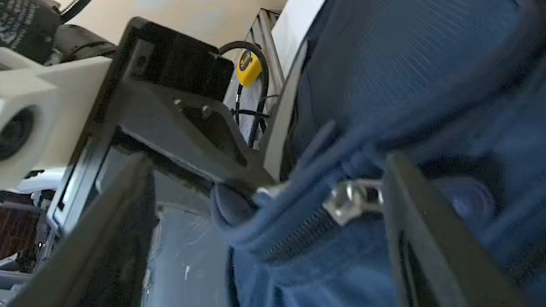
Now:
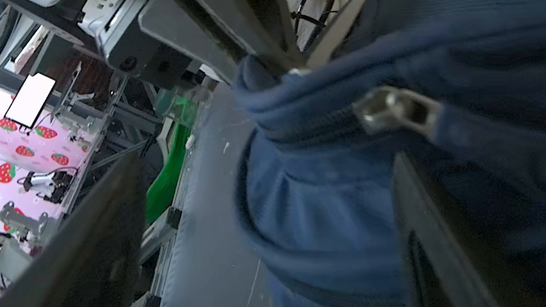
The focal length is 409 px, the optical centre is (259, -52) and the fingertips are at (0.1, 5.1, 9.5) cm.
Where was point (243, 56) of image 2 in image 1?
[211, 187]
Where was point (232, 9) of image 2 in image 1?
[188, 145]
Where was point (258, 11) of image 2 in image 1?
[208, 133]
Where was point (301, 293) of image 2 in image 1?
out of view
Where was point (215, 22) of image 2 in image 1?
[176, 164]
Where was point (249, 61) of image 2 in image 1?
[219, 190]
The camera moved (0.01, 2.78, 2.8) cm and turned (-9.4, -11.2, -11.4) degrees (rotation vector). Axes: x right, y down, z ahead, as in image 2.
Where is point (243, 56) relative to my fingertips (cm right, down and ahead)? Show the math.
Same point in image 1: (211, 187)
Lens distortion: small, but non-square pixels can throw off triangulation
Depth ~ 18.0 cm
Right of the camera ~ -0.7 cm
Down from the camera ~ 4.4 cm
From the fingertips = (right, down, depth) - fingertips = (-0.7, 4.4, 18.0) - (0.1, 5.1, 9.5) = (-0.8, -0.7, 8.5) cm
If I closed now, would that point be between the fingertips? no
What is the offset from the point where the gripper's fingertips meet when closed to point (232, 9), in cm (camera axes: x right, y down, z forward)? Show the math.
Same point in image 1: (188, 145)
Lens distortion: small, but non-square pixels can throw off triangulation
Depth ~ 18.1 cm
Right of the camera ~ -1.2 cm
Down from the camera ~ 2.5 cm
From the fingertips = (right, down, depth) - fingertips = (-1.2, 2.5, 18.1) - (0.1, 5.1, 9.5) = (-1.3, -2.6, 8.6) cm
If I closed now, would that point be between the fingertips? no
